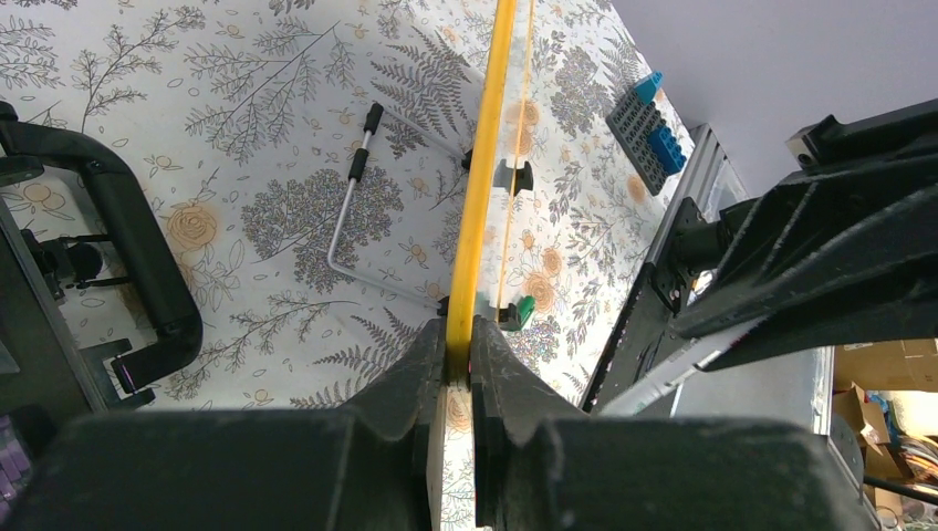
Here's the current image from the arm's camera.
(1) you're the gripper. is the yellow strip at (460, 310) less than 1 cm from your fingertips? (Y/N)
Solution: N
